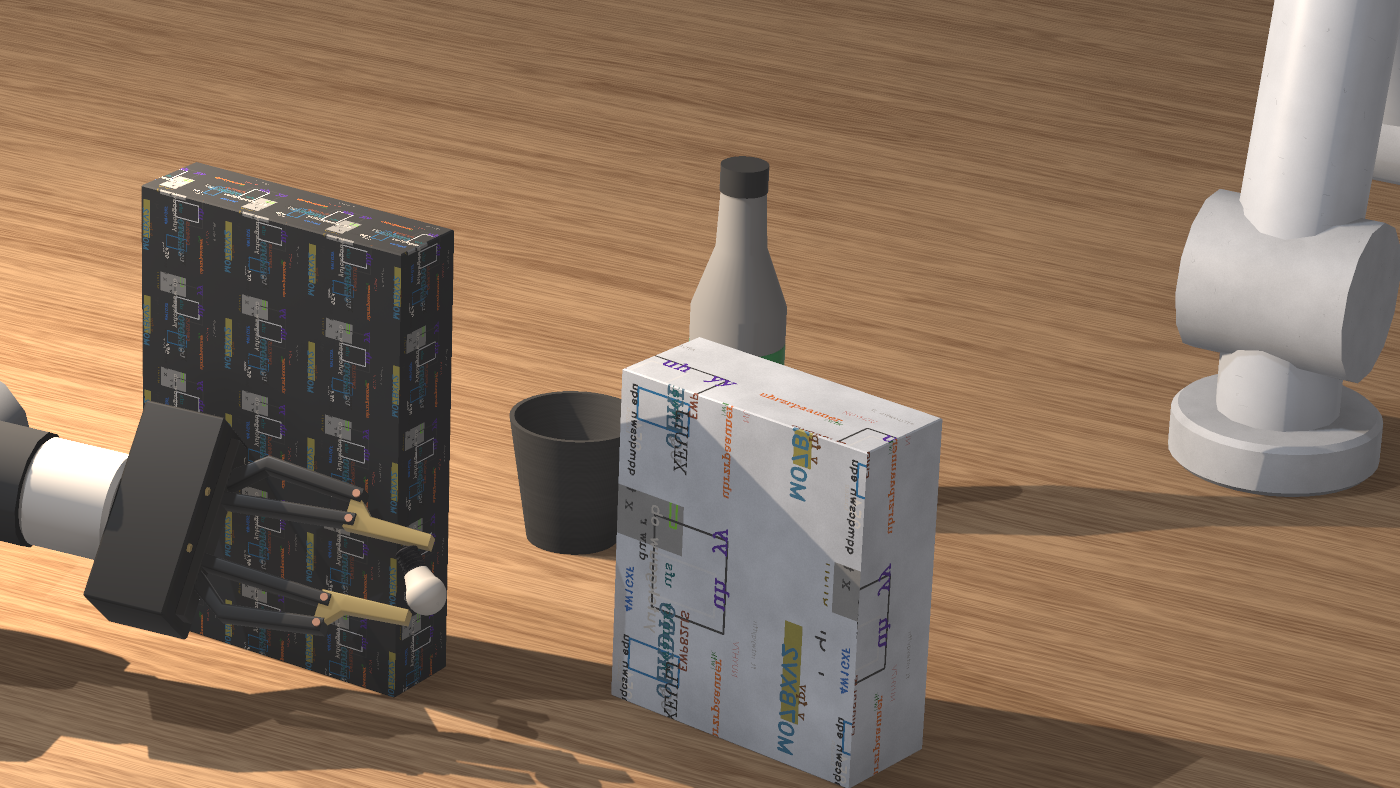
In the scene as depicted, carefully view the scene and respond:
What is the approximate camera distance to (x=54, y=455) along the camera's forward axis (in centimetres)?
267.9

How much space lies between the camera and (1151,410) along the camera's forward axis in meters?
3.17

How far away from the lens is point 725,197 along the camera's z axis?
9.514 ft

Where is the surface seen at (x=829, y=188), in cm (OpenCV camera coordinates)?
(9.7, -15.4, 354.9)

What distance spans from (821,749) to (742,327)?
36.4cm

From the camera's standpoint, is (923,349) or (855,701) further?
(923,349)

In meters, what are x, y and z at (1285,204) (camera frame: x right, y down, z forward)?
(0.373, -0.121, 3.009)

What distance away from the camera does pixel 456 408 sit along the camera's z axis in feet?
10.25

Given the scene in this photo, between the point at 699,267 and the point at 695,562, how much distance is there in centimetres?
74.6

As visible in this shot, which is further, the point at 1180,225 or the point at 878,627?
the point at 1180,225

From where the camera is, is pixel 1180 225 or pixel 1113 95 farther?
pixel 1113 95

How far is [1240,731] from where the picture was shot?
2.72 meters

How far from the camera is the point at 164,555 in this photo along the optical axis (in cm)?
265.1

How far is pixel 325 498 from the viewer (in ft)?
8.86

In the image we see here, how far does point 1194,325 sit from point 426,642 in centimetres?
59.7

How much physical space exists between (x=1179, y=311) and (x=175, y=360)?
0.69 meters

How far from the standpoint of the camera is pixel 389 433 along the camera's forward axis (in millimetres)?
2660
